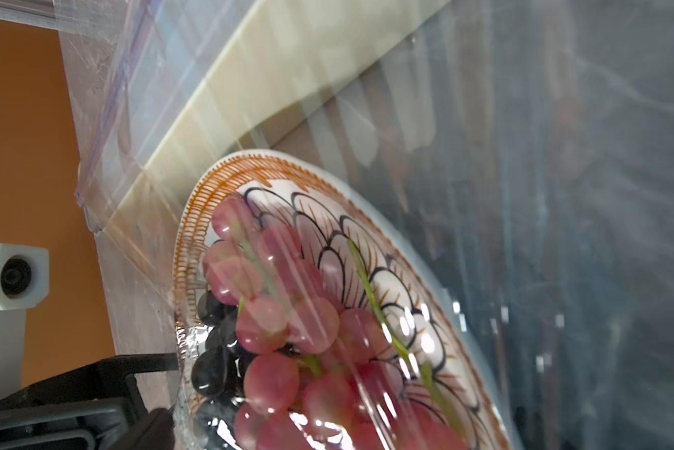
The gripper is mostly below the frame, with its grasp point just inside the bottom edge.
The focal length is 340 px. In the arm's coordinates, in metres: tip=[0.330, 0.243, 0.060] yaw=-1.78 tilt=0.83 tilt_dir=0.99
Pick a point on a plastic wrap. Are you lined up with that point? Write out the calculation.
Plastic wrap: at (584, 141)
Spot straight below the gripper: (364, 409)
Gap right in the image ≈ 0.039 m
Gap up in the image ≈ 0.074 m
Image right, in the arm's axes = (cos(yaw), sin(yaw)) = (cos(-1.78), sin(-1.78)) = (-0.208, -0.978)
Image up, in the arm's axes = (-sin(yaw), cos(yaw)) = (0.978, -0.208)
Move = gap right · image right + gap up · image up = 0.039 · (-0.208, -0.978) + 0.074 · (0.978, -0.208) = (0.064, -0.054) m
New position = tip + move = (0.330, 0.243) + (0.064, -0.054) = (0.394, 0.189) m
Length of the move = √(0.064² + (-0.054)²) = 0.084 m
Lined up (within 0.02 m)? 0.084 ≥ 0.02, so no
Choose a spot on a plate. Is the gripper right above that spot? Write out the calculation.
Plate: at (287, 189)
Spot straight below the gripper: (364, 409)
Gap right in the image ≈ -0.044 m
Gap up in the image ≈ 0.058 m
Image right, in the arm's axes = (cos(yaw), sin(yaw)) = (cos(-1.78), sin(-1.78)) = (-0.208, -0.978)
Image up, in the arm's axes = (-sin(yaw), cos(yaw)) = (0.978, -0.208)
Move = gap right · image right + gap up · image up = -0.044 · (-0.208, -0.978) + 0.058 · (0.978, -0.208) = (0.066, 0.031) m
New position = tip + move = (0.330, 0.243) + (0.066, 0.031) = (0.396, 0.274) m
Length of the move = √(0.066² + 0.031²) = 0.073 m
Lined up (within 0.02 m)? 0.073 ≥ 0.02, so no
